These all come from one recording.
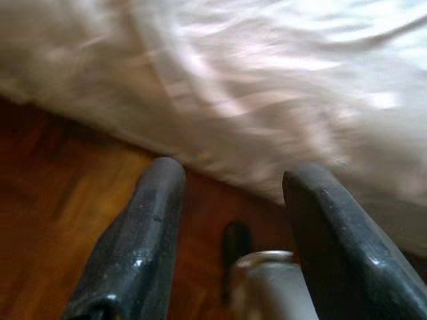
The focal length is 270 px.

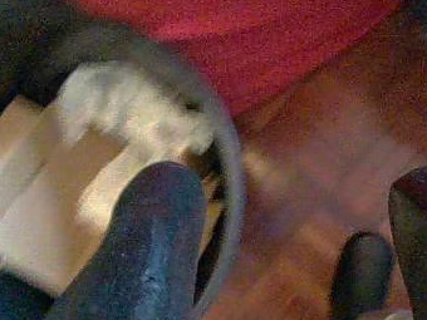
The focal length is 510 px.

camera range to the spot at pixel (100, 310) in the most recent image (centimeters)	6.2
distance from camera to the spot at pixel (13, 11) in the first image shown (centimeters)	30.7
